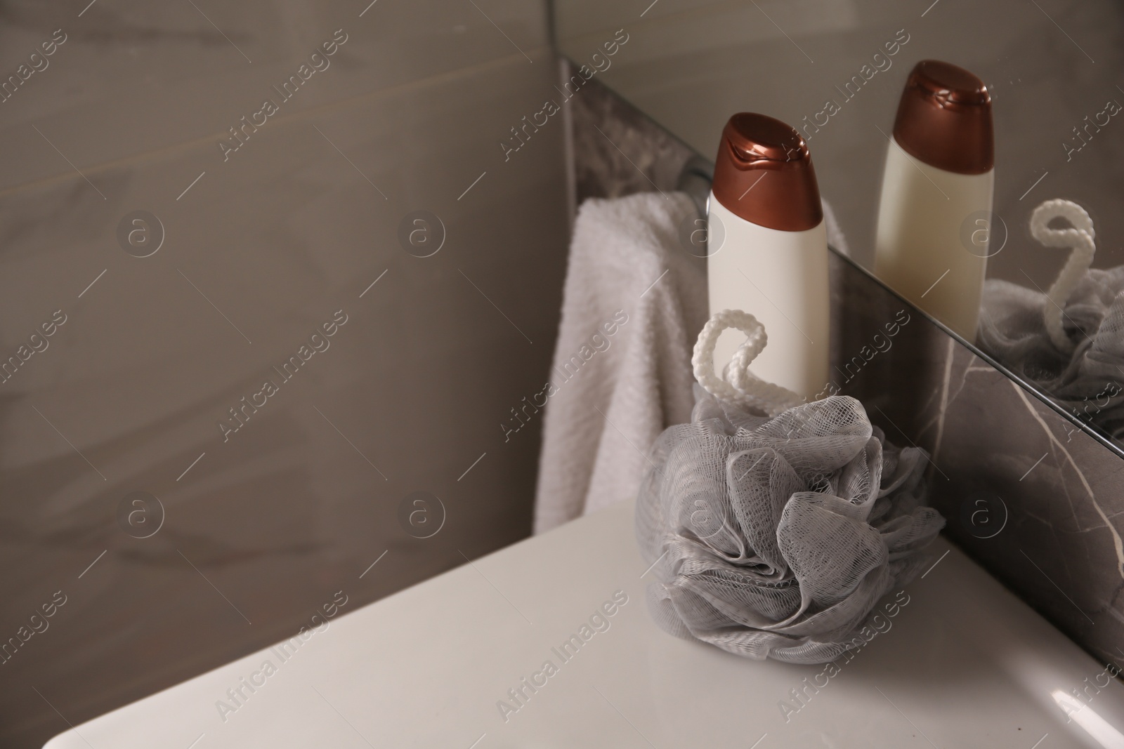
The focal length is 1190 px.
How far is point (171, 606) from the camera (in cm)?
84.0
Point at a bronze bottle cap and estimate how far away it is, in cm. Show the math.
Pixel: (767, 174)
Edges: (730, 118), (805, 229)
Span in the image = √((805 − 730)² + (229 − 118)²) = 134 px
Real span ≈ 5.7 cm
Depth = focal length × real span / span in the image = 1190 × 5.7 / 134 = 50.6 cm
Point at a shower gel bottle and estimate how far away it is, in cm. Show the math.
Pixel: (770, 252)
Edges: (747, 112), (792, 391)
Span in the image = √((792 − 747)² + (391 − 112)²) = 283 px
Real span ≈ 12.5 cm
Depth = focal length × real span / span in the image = 1190 × 12.5 / 283 = 52.6 cm
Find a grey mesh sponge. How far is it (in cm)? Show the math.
Pixel: (780, 527)
Edges: (641, 549), (936, 511)
Span in the image = √((936 − 641)² + (549 − 511)²) = 297 px
Real span ≈ 12.4 cm
Depth = focal length × real span / span in the image = 1190 × 12.4 / 297 = 49.7 cm
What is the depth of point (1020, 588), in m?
0.539
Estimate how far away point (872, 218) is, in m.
0.549
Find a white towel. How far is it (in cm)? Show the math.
Pixel: (619, 350)
Edges: (576, 516), (657, 192)
Span in the image = √((657 − 576)² + (516 − 192)²) = 334 px
Real span ≈ 20.6 cm
Depth = focal length × real span / span in the image = 1190 × 20.6 / 334 = 73.4 cm
